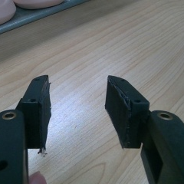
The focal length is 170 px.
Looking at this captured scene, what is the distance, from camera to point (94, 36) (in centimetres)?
24.5

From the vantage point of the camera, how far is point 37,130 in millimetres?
80

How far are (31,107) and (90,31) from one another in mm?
199

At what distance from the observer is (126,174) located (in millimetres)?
153

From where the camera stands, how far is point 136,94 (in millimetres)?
89

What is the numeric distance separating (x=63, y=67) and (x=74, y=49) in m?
0.037

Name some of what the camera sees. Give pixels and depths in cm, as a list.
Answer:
- table [153,50]: 26.0 cm

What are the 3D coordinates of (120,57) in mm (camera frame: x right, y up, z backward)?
(38, 46, -234)

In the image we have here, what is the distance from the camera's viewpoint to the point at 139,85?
215 mm

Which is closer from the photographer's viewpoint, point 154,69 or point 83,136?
point 83,136

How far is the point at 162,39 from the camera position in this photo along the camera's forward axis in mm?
280

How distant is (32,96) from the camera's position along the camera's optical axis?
3.20 inches

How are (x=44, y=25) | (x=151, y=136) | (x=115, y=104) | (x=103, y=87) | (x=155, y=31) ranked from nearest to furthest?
(x=151, y=136), (x=115, y=104), (x=103, y=87), (x=44, y=25), (x=155, y=31)

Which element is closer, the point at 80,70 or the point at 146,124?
the point at 146,124

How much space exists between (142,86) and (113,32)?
0.325 ft

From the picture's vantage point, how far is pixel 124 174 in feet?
0.502

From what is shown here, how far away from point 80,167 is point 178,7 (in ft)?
1.173

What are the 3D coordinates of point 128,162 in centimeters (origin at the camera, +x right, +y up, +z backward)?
(3.3, -6.6, -16.0)
